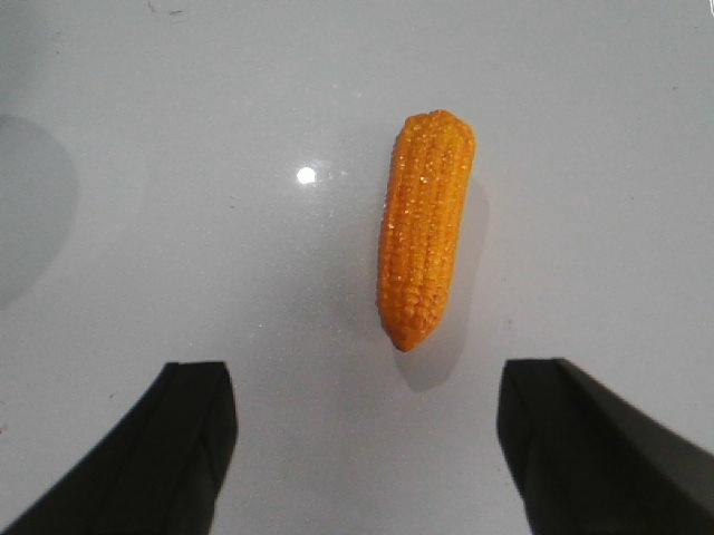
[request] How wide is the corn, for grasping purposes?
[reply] approx. 0.04 metres
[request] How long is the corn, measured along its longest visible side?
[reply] approx. 0.13 metres
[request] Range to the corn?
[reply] approx. 0.30 metres
